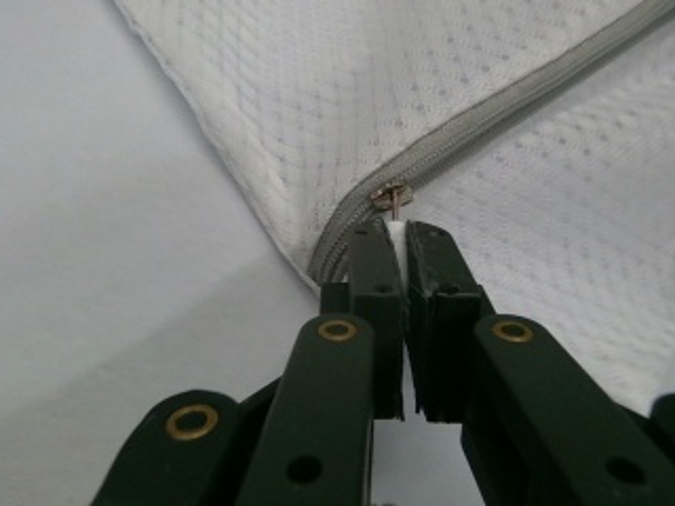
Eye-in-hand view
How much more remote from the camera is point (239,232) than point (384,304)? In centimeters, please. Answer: 4.9
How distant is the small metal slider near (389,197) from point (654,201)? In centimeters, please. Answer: 10.4
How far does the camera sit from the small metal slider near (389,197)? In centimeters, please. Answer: 12.6
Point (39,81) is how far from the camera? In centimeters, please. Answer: 14.0
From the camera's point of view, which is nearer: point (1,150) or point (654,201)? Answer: point (1,150)
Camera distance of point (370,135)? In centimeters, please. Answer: 13.8
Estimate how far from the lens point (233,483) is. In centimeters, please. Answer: 5.7
